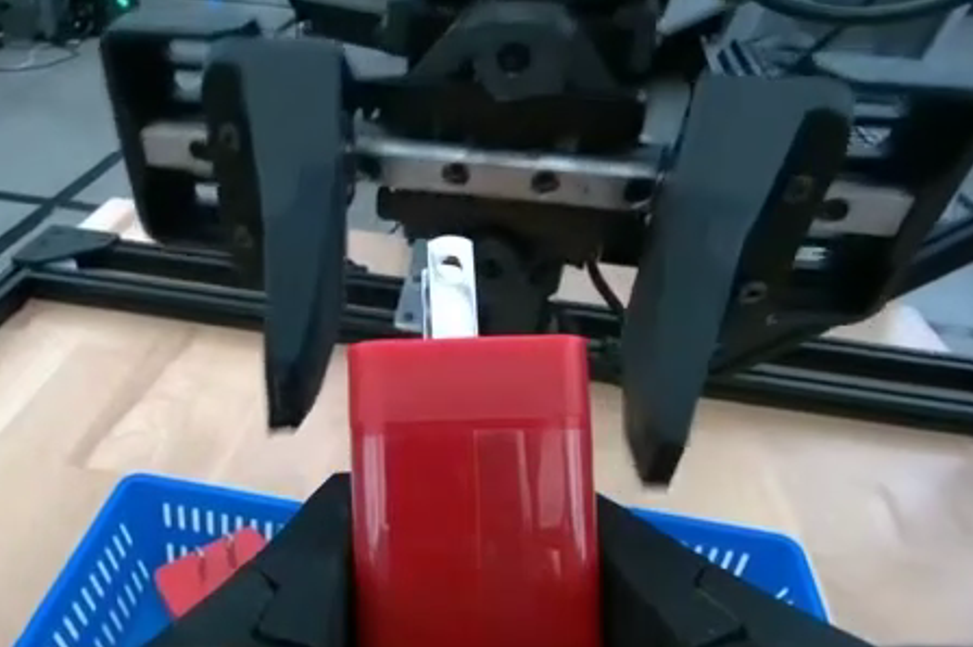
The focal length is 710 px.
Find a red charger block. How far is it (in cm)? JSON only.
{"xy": [476, 552], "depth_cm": 7.5}
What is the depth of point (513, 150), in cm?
15.6
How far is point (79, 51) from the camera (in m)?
3.990
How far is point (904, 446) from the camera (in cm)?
45.5
